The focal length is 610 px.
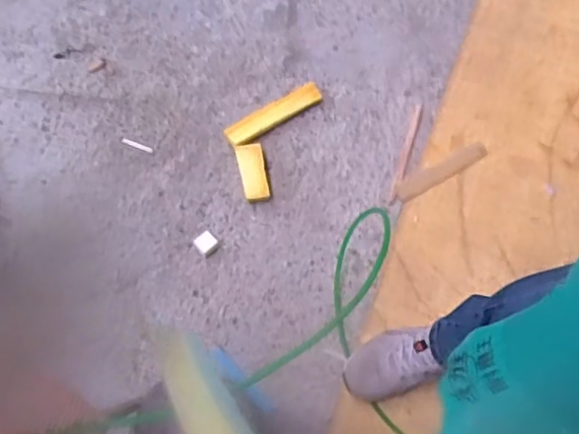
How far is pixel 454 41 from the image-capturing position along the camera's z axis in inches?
51.05

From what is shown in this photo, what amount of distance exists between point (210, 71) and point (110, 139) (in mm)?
242

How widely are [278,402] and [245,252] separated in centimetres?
27.7

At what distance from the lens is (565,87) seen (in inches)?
50.36

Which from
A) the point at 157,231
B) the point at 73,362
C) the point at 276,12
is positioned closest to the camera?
the point at 73,362

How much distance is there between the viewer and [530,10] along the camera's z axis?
1343mm

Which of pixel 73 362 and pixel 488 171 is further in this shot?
pixel 488 171

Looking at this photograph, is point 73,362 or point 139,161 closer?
point 73,362

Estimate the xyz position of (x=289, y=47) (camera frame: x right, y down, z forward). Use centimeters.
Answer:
(0.0, -34.5, 124.9)

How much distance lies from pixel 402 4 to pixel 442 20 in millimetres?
91

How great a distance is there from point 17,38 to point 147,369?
0.704 meters

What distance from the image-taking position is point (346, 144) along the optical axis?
121.3cm

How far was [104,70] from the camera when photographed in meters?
1.202

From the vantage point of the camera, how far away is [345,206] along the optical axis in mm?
1172

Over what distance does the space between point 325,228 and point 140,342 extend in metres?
0.390

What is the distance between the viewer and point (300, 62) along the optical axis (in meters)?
1.249

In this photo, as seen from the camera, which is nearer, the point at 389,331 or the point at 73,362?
the point at 73,362

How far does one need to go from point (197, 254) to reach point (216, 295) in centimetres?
8.2

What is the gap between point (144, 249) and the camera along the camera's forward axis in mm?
1114

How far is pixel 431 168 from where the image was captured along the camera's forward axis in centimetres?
119.0

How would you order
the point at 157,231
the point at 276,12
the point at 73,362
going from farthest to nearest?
the point at 276,12
the point at 157,231
the point at 73,362

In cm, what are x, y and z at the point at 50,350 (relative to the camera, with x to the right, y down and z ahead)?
(-39.9, 22.4, 102.4)

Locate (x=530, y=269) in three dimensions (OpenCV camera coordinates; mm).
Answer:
(469, 103, 1191)
